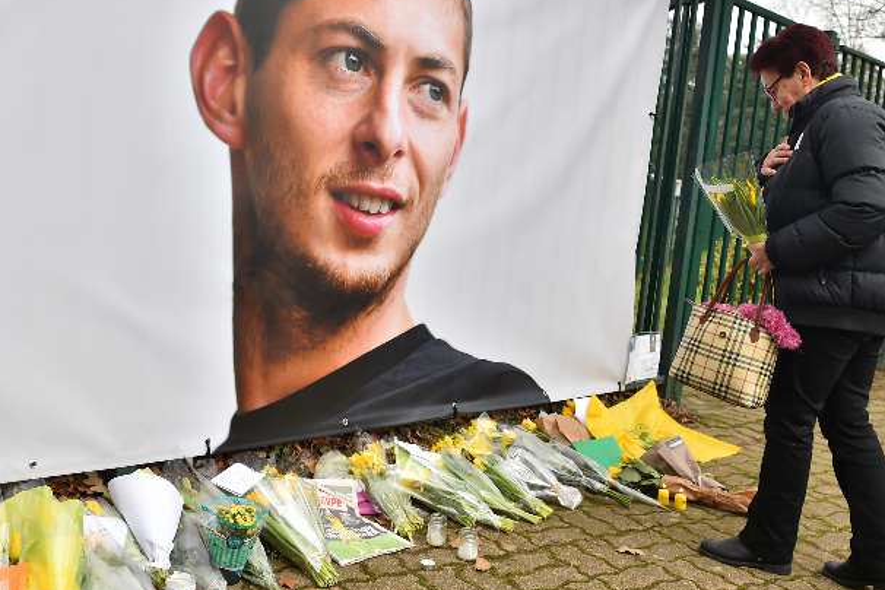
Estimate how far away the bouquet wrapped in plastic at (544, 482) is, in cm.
398.0
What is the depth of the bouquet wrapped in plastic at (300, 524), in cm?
318.4
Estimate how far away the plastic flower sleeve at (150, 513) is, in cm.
298.4
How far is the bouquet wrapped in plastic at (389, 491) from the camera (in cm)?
358.4
